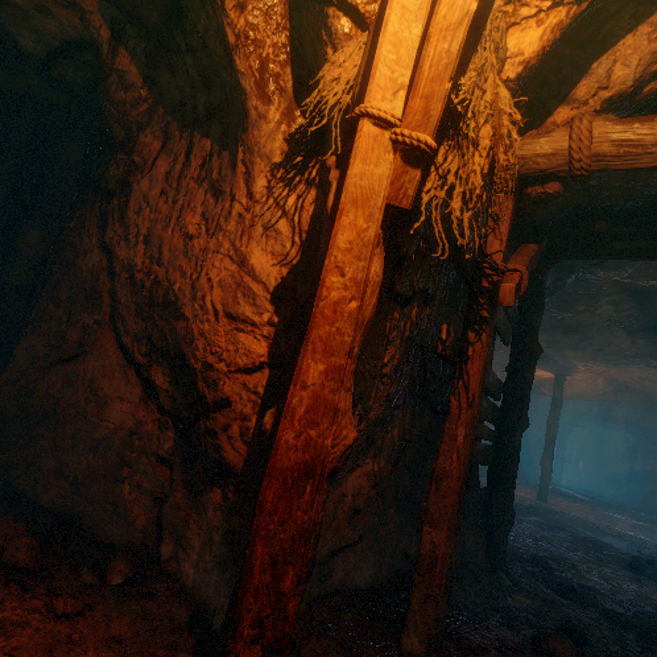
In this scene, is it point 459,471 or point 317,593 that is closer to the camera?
point 459,471

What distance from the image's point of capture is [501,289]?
3354 mm

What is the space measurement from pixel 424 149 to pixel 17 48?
5058 millimetres

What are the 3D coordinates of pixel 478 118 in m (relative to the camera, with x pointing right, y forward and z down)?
(0.82, 2.38, -1.16)

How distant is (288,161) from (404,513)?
3572 mm

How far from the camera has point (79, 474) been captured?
3.73 m

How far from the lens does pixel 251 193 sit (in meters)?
3.17

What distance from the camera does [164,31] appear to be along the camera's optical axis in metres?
3.87

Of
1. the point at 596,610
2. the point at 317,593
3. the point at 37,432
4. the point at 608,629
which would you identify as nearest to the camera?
the point at 317,593

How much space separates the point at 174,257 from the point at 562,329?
10138mm

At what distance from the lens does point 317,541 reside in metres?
2.00

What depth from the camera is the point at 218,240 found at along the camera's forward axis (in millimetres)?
3273

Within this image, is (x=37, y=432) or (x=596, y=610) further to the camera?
(x=596, y=610)

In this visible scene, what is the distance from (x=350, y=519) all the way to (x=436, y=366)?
178cm

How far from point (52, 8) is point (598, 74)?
4.70 m

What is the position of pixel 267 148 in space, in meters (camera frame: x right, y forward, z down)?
(-0.46, 3.11, -1.32)

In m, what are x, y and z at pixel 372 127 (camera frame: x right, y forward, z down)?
(0.21, 2.04, -0.96)

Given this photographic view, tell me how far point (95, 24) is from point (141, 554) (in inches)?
188

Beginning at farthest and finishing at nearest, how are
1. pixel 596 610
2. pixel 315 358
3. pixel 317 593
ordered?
pixel 596 610, pixel 317 593, pixel 315 358

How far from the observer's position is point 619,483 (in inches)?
1154

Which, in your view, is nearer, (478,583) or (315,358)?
(315,358)

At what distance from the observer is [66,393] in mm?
4021

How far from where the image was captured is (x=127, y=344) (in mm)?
3962
